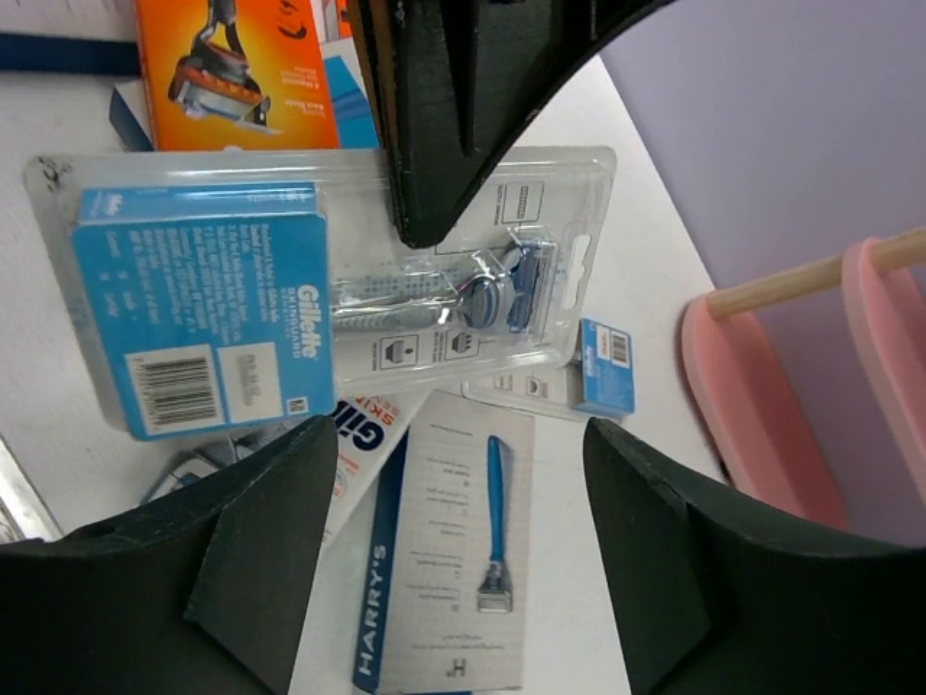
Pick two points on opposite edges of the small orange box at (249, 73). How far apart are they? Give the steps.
Real size ~ 9.9 cm
Edges: (144, 75), (322, 73)
Size in the image = sqrt((322 - 144)**2 + (75 - 73)**2) = 178 px
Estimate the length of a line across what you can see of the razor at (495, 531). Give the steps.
Real size ~ 11.8 cm
Edges: (495, 436), (495, 611)
Size in the image = 611 - 436 = 175 px
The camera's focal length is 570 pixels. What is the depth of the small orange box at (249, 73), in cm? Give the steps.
Distance from the camera = focal length * real size / size in the image = 570 * 9.9 / 178 = 31.7 cm
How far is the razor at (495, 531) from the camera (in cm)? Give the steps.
Distance from the camera = focal length * real size / size in the image = 570 * 11.8 / 175 = 38.4 cm
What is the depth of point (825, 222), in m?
0.622
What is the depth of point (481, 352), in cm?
24.0
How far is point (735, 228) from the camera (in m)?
0.689
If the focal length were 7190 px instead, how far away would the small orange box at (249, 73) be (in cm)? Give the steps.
Distance from the camera = focal length * real size / size in the image = 7190 * 9.9 / 178 = 399.9 cm
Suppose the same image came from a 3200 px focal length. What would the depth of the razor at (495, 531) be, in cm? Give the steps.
Distance from the camera = focal length * real size / size in the image = 3200 * 11.8 / 175 = 215.8 cm
